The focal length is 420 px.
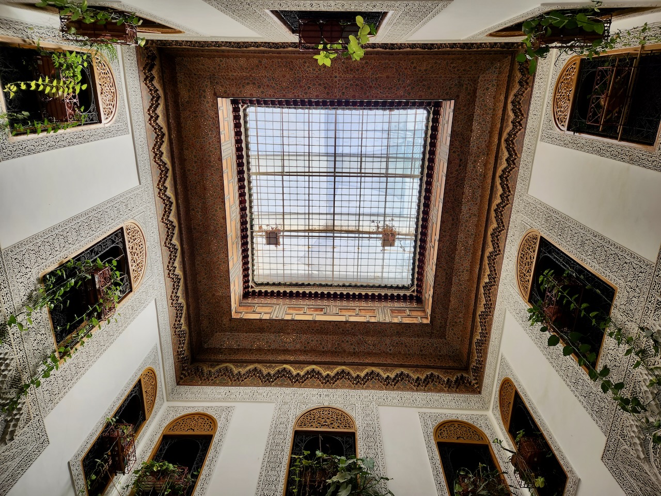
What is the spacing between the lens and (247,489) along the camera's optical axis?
382 cm

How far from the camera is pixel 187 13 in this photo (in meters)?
2.51

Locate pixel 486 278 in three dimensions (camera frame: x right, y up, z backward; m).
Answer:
(1.62, -0.32, -4.37)

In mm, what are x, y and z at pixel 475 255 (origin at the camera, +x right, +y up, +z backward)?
(1547, -80, -4473)

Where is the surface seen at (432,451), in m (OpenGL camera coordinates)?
(1.00, -2.00, -4.14)

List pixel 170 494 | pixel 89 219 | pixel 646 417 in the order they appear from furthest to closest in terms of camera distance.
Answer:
pixel 170 494
pixel 89 219
pixel 646 417

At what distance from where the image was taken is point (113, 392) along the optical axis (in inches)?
140

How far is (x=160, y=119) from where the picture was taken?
153 inches

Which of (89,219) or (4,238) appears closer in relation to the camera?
(4,238)

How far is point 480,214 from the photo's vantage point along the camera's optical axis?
14.1 feet

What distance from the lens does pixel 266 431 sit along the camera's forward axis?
4.32 m

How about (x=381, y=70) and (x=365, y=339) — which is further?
(x=365, y=339)

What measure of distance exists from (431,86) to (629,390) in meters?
2.91

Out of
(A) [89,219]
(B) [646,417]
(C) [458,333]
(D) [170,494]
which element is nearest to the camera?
(B) [646,417]

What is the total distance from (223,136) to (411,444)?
3.62 metres

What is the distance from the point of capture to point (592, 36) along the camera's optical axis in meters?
2.23

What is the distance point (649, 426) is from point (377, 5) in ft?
8.85

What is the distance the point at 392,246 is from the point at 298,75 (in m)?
2.21

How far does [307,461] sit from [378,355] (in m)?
1.67

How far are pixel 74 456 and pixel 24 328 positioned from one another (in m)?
1.19

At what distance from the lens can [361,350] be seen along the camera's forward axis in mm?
5078

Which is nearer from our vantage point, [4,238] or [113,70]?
[4,238]

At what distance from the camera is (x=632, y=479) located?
7.92ft
